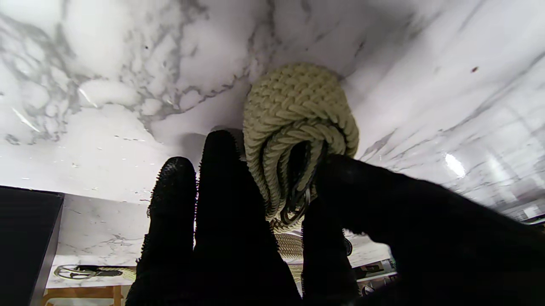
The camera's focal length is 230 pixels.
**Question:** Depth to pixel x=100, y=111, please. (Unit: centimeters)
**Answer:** 10.4 cm

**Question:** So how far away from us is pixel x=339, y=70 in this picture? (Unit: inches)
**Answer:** 4.2 in

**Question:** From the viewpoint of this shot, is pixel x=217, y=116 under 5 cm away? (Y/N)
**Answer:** N

